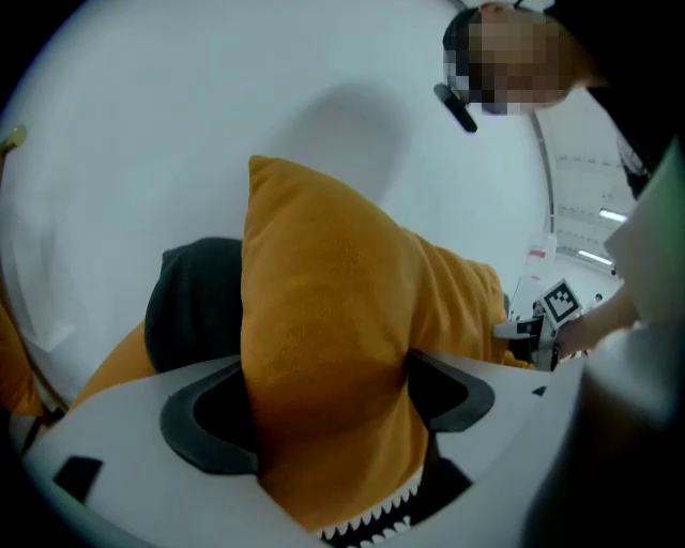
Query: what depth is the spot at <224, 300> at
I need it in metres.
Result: 0.165 m
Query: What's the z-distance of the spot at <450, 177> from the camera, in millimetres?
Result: 331 mm
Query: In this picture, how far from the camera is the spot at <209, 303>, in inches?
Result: 6.2 in
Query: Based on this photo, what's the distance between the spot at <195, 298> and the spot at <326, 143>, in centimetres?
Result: 29.0 cm
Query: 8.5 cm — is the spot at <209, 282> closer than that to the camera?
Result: no
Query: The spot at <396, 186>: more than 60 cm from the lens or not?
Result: no
